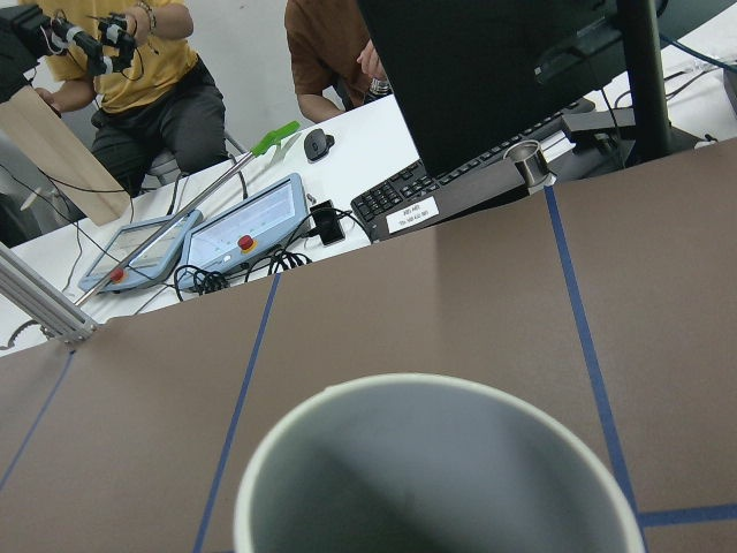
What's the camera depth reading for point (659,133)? approximately 67.1 centimeters
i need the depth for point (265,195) approximately 117.3 centimeters
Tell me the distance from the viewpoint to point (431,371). approximately 55.2 centimeters
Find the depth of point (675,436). approximately 40.7 centimeters
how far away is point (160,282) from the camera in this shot approximately 114.9 centimeters
